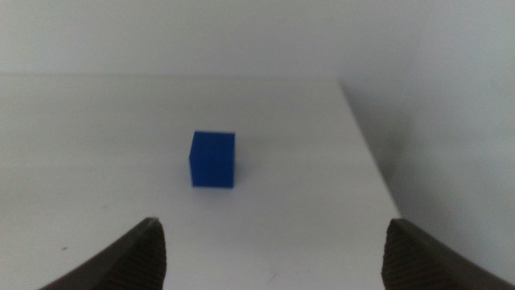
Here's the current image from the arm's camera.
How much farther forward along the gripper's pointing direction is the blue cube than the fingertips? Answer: 11.2 in
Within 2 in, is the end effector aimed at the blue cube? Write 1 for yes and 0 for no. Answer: 0
